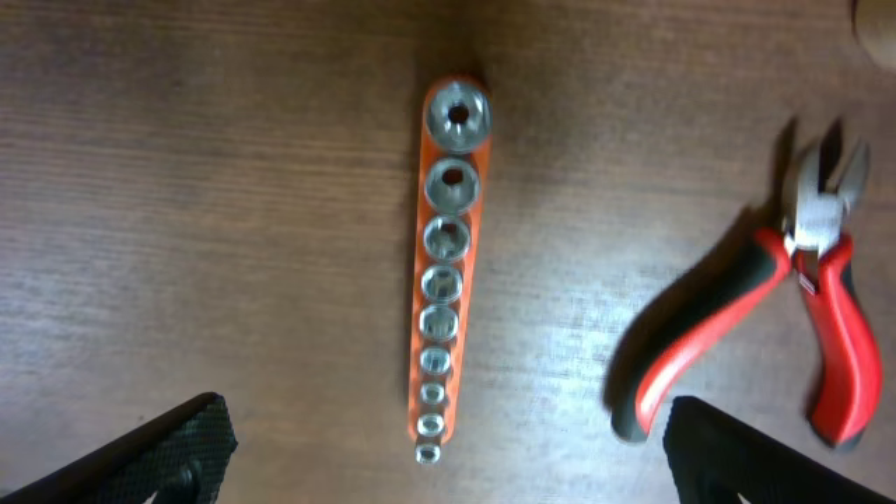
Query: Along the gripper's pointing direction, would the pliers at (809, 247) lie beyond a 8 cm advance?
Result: Nope.
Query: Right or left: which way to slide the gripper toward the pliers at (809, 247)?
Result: right
